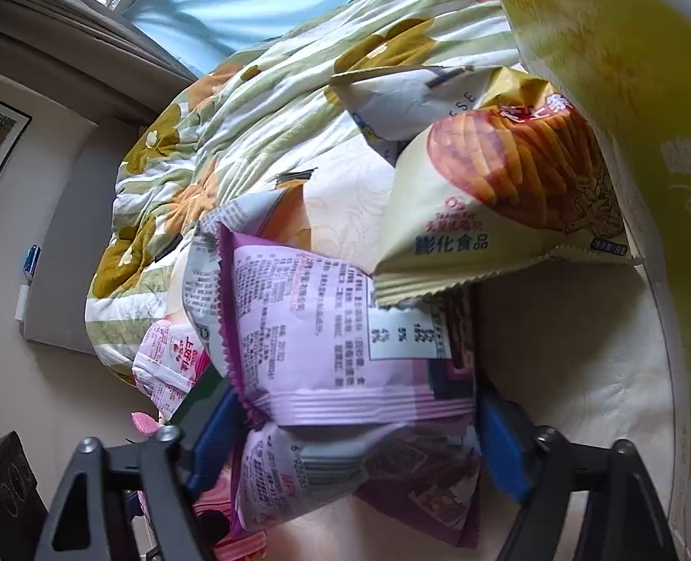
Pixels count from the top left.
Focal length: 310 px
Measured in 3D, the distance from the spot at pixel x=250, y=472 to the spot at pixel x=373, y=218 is 14.9 centimeters.
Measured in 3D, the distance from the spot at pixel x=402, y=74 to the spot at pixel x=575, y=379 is 15.0 centimeters.
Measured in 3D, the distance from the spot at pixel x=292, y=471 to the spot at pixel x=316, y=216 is 16.7 centimeters.
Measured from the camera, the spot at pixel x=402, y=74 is 10.9 centimeters away.
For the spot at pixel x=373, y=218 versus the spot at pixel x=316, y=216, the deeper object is the spot at pixel x=316, y=216.
